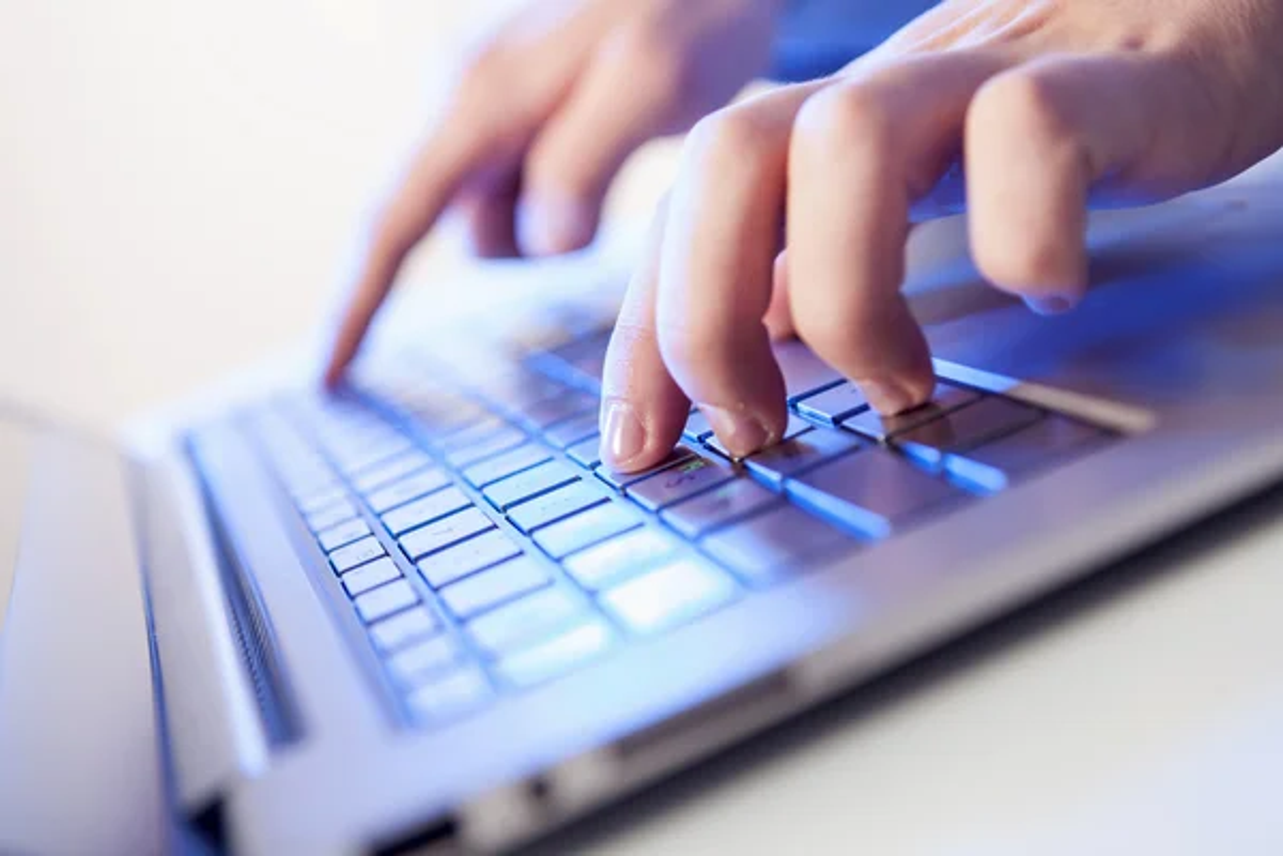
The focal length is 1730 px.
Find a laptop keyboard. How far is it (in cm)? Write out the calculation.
Pixel: (586, 540)
Edge pixels: (317, 540), (1106, 437)
Size in the image = sqrt((1106 - 317)**2 + (540 - 437)**2) = 796 px
Physical size ~ 11.7 cm
Distance = focal length * physical size / size in the image = 1730 * 11.7 / 796 = 25.4 cm
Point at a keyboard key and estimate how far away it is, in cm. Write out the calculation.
Pixel: (869, 491)
Edge pixels: (785, 488), (963, 495)
Size in the image = sqrt((963 - 785)**2 + (495 - 488)**2) = 178 px
Physical size ~ 2.4 cm
Distance = focal length * physical size / size in the image = 1730 * 2.4 / 178 = 23.3 cm
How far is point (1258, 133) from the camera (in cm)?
27.6
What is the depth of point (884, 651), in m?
0.21
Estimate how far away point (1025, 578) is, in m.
0.21
